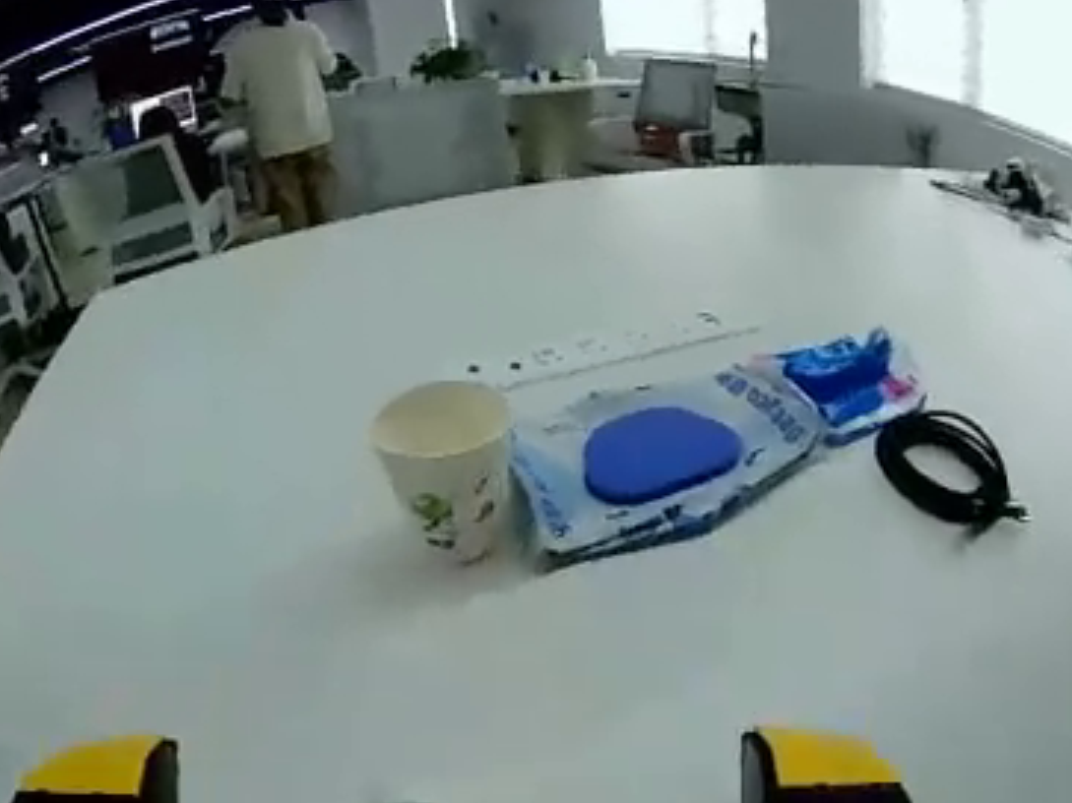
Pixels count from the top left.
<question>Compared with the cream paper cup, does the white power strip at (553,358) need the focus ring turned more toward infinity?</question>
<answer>yes</answer>
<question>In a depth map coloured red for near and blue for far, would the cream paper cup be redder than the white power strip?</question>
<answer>yes</answer>
